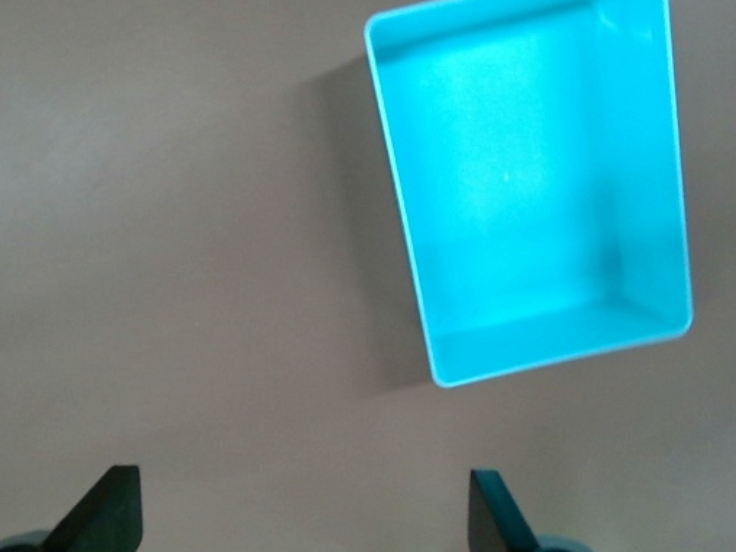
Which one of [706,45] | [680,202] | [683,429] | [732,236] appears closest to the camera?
[680,202]

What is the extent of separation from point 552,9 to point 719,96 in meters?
0.196

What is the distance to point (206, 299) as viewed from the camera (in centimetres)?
57.9

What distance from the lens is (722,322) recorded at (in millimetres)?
632

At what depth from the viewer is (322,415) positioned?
0.619m

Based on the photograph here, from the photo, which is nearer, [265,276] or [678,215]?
[678,215]

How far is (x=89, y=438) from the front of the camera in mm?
603

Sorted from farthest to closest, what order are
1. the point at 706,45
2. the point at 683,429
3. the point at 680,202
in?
the point at 683,429 > the point at 706,45 > the point at 680,202

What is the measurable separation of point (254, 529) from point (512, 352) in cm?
36.3

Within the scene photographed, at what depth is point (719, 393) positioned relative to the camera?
65.1 cm

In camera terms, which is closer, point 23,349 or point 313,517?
point 23,349

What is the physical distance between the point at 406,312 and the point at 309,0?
0.322 meters

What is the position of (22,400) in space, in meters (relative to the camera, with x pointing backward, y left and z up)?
(-0.588, 0.374, -0.135)

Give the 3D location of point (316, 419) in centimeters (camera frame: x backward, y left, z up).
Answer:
(-62.0, 5.7, -15.9)

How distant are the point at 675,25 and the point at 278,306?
0.485 metres

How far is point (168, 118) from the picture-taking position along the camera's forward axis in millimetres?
537

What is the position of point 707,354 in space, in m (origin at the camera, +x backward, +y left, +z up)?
(-0.639, -0.381, -0.088)

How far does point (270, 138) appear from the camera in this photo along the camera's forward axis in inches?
21.63

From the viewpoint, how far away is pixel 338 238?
0.577 meters

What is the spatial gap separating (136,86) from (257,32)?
0.415ft

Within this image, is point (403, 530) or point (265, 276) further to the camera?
point (403, 530)

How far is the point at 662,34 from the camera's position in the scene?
461mm

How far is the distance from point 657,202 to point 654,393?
24.4 cm
